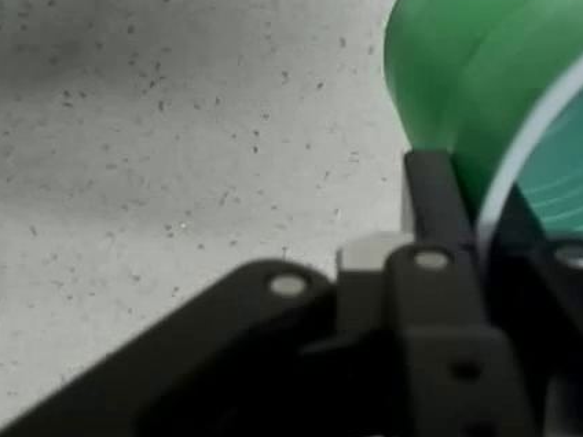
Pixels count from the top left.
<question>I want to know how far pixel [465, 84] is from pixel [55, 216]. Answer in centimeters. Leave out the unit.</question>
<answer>23.3</answer>
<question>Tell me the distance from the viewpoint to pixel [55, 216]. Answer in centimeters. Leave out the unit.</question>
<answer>38.0</answer>
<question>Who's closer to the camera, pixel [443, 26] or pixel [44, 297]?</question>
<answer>pixel [443, 26]</answer>
